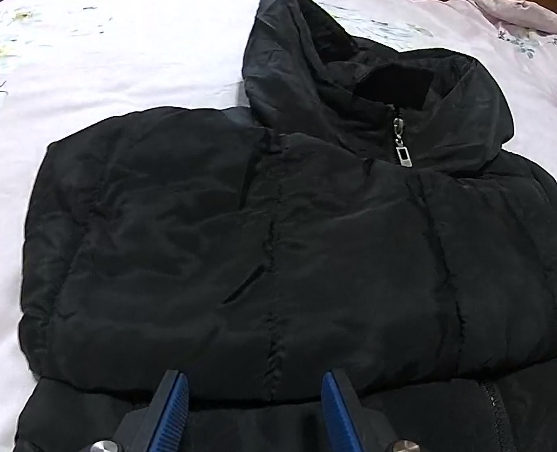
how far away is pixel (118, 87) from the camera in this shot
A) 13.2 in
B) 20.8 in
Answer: A
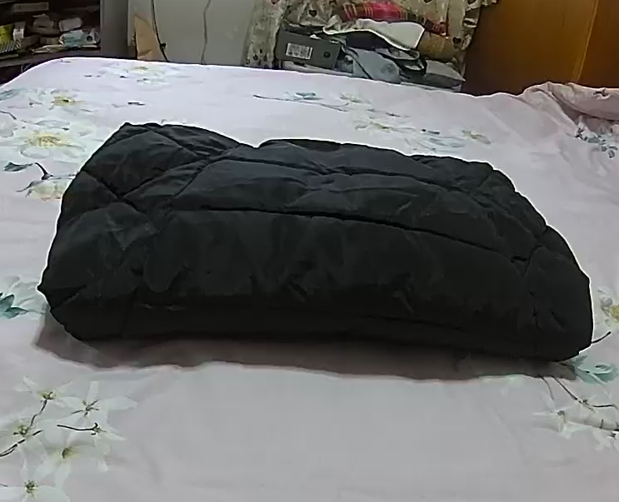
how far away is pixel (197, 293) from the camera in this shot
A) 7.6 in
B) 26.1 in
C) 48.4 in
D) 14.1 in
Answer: D
